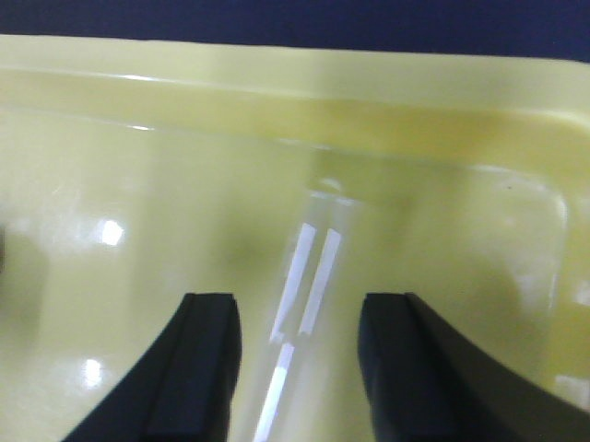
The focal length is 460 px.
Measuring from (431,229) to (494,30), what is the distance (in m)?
0.064

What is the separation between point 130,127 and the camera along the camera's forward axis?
18.2 centimetres

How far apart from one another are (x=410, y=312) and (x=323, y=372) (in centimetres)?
6.5

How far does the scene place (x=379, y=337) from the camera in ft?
0.299

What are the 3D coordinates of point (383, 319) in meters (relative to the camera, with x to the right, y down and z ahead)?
(0.019, 0.024, 0.097)

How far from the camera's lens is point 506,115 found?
11.3 cm

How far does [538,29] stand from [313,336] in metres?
0.118

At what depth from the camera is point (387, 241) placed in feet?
0.484

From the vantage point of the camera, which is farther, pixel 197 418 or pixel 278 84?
pixel 278 84

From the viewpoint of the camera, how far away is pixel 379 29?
154 millimetres

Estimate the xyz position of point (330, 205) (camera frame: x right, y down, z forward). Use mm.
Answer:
(12, 0, 155)

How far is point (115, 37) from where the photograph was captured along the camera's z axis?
19.5 cm

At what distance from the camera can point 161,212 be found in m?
0.177

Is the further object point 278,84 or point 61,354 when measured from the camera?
point 61,354

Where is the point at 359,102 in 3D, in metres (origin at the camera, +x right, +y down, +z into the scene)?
(0.018, -0.028, 0.124)

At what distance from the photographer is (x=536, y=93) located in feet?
0.358

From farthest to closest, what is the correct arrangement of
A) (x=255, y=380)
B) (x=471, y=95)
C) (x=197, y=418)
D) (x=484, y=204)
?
(x=255, y=380), (x=484, y=204), (x=471, y=95), (x=197, y=418)

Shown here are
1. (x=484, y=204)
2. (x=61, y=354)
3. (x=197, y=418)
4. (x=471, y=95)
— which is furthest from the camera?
(x=61, y=354)

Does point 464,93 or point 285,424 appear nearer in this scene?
point 464,93

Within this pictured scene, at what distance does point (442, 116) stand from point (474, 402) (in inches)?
2.95

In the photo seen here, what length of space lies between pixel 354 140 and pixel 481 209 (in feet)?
0.145

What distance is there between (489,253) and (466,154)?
0.100ft

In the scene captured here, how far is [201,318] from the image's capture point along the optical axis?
9.7 cm
